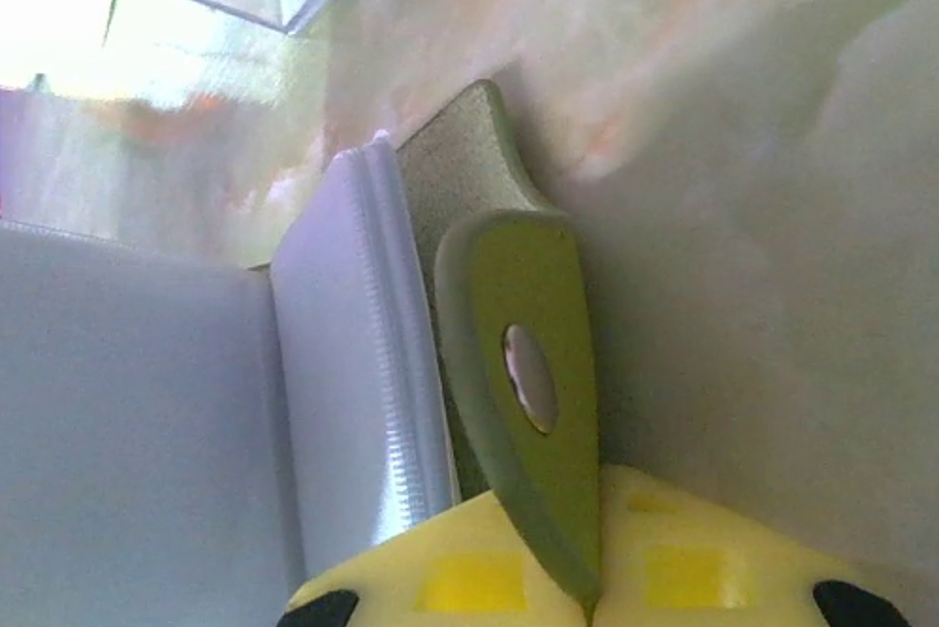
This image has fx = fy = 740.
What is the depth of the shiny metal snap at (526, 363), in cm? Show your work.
Real size ≈ 1.1 cm
Edge pixels: (515, 325), (546, 432)
Size in the image = √((546 - 515)² + (432 - 325)²) = 111 px
Distance from the camera = focal length · real size / size in the image = 740 · 1.1 / 111 = 7.3 cm
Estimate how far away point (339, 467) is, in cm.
10.6
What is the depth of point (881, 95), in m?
0.07
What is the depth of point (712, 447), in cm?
8.9
